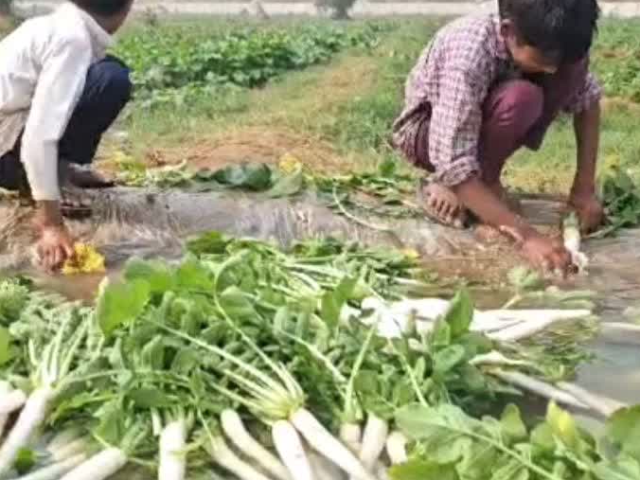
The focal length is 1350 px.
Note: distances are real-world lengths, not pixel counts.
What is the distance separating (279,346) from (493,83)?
7.58 ft

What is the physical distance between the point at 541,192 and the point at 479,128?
46.8 inches

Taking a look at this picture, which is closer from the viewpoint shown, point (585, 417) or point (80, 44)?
point (585, 417)

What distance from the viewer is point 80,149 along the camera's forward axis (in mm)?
5288

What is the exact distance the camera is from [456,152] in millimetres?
4893

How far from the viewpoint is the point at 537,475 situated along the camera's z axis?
7.38 ft

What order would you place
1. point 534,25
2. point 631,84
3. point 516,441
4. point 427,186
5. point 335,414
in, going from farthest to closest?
1. point 631,84
2. point 427,186
3. point 534,25
4. point 335,414
5. point 516,441

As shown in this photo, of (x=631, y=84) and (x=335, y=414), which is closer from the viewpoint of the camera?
(x=335, y=414)

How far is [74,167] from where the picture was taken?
17.3 ft

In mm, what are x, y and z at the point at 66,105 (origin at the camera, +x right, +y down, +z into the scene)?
(-871, -462, 4627)

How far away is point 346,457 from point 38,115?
92.1 inches

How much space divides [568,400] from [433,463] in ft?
3.14

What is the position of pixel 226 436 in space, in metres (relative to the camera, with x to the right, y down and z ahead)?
(-0.20, 0.41, 2.82)

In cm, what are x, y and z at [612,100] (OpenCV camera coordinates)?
(281, -134, 1303)

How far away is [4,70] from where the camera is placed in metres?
4.87

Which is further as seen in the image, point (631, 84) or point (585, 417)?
point (631, 84)

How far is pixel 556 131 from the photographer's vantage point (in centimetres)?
906

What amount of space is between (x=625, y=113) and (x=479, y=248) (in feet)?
22.9

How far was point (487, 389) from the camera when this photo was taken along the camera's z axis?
3.04m

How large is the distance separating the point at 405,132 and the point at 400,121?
0.16 ft

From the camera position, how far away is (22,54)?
190 inches

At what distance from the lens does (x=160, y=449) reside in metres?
2.72

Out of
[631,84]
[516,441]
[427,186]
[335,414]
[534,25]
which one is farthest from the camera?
[631,84]
